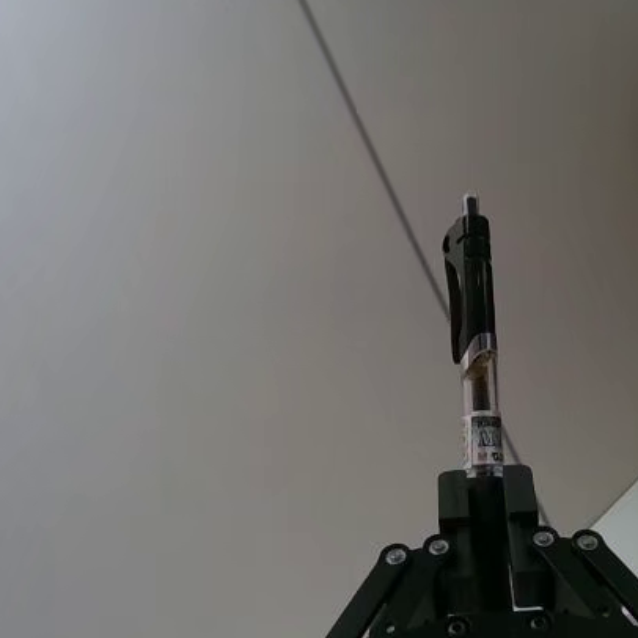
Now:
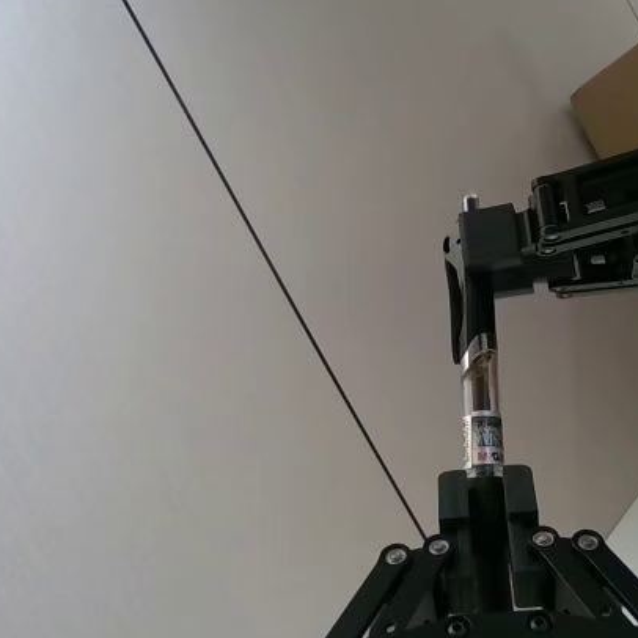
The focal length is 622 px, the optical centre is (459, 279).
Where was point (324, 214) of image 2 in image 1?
[422, 95]
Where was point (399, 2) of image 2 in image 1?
out of view
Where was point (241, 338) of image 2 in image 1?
[337, 213]
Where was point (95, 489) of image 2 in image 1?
[204, 339]
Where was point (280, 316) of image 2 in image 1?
[375, 195]
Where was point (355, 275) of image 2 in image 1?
[449, 160]
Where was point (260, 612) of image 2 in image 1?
[345, 465]
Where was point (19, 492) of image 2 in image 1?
[141, 334]
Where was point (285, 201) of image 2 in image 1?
[384, 79]
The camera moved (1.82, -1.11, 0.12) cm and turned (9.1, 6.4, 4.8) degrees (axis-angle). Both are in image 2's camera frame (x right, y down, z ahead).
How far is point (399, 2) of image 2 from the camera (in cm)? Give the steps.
Match in image 1: out of view, so can't triangulate
Depth by eye ≈ 77.8 cm
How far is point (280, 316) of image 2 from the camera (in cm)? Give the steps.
Match in image 1: (375, 195)
Lens distortion: small
Corrected for the turn = (375, 195) rotated by (-9.1, -6.4, -4.8) degrees = (301, 304)
Shift in x = 301 - 280 = 21 px
Pixels from centre = 301 - 459 = -158 px
Depth = (focal length × move right - pixels from centre × move ahead) / shift = (622 × 1.82 - (-158) × 0.12) / 21 = (1132.04 - (-18.96)) / 21 = 1151 / 21 = 54.8 cm
